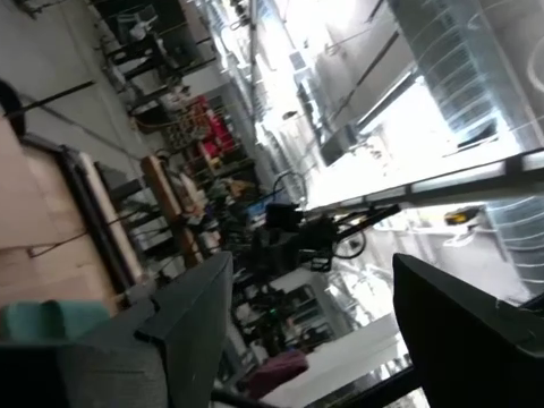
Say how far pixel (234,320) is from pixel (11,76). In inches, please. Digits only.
99.3
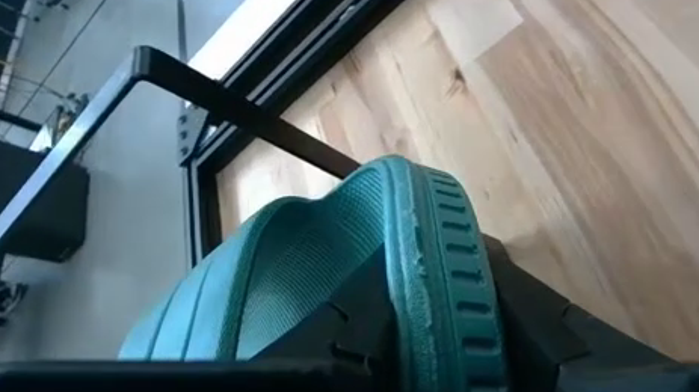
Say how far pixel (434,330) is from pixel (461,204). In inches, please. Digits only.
1.2
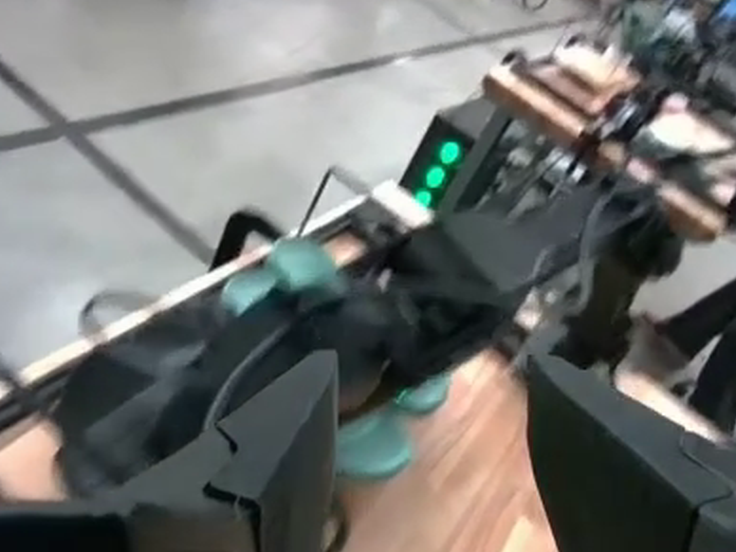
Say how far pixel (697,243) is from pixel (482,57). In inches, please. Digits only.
144.0
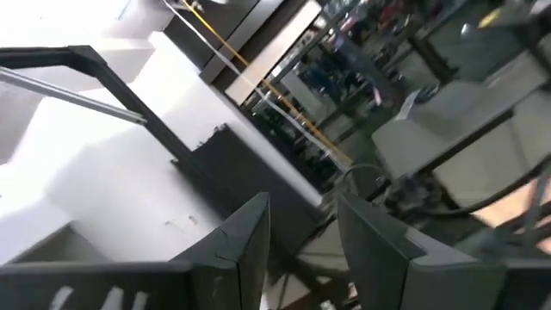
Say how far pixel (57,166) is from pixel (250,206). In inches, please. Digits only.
154.0
